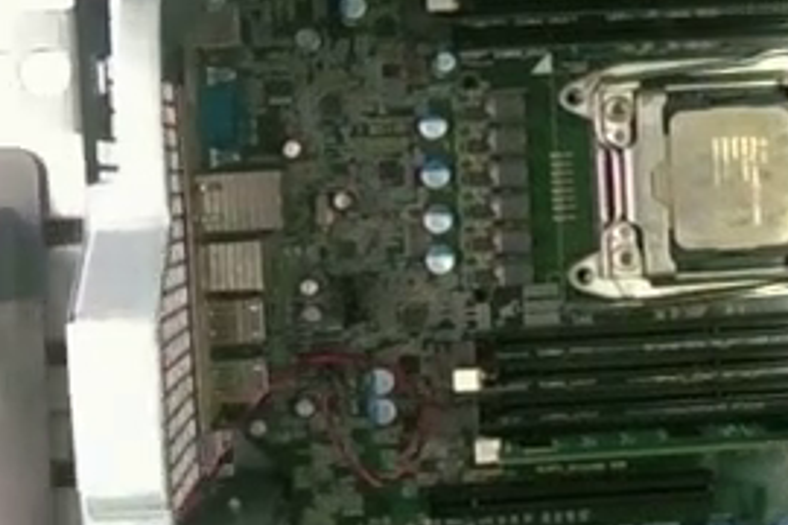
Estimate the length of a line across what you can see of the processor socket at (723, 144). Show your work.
Physical size ≈ 7.2 cm
Edge pixels: (718, 59), (733, 289)
Apparent size = √((733 − 718)² + (289 − 59)²) = 230 px
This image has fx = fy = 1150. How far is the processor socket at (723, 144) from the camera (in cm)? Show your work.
Depth = focal length × physical size ÷ apparent size = 1150 × 7.2 ÷ 230 = 36.0 cm
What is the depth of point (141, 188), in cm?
22.1
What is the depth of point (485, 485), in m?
0.357
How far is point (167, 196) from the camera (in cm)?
22.2
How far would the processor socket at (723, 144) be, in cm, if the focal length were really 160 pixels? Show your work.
Depth = focal length × physical size ÷ apparent size = 160 × 7.2 ÷ 230 = 5.0 cm
